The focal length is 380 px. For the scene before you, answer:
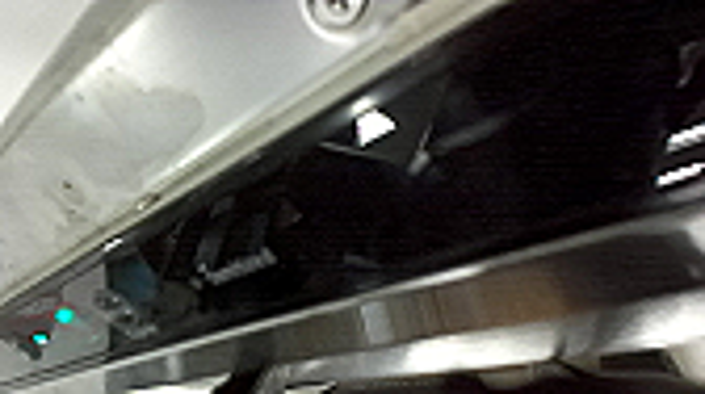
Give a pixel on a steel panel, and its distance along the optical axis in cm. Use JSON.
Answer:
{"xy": [216, 98], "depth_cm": 10.8}

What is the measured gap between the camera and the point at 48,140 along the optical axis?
0.138 meters

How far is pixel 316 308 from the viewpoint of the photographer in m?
0.153

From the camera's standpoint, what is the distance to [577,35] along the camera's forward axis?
84 millimetres

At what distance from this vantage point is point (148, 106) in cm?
11.6

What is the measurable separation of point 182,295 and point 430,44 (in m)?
0.160

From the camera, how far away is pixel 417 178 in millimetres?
120

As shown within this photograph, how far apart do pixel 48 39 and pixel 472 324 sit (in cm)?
16.1

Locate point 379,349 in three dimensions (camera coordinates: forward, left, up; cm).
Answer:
(15.4, -1.1, -6.2)

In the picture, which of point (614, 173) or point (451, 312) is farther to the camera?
point (451, 312)

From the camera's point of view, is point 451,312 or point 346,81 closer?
point 346,81

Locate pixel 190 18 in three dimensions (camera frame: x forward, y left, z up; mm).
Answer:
(97, 41, 46)

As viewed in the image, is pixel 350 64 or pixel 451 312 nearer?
pixel 350 64

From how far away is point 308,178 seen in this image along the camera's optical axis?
12.4 centimetres

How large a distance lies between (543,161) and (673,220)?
0.034 metres

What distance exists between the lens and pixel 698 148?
0.084 m

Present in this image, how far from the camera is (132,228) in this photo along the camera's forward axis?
153 mm
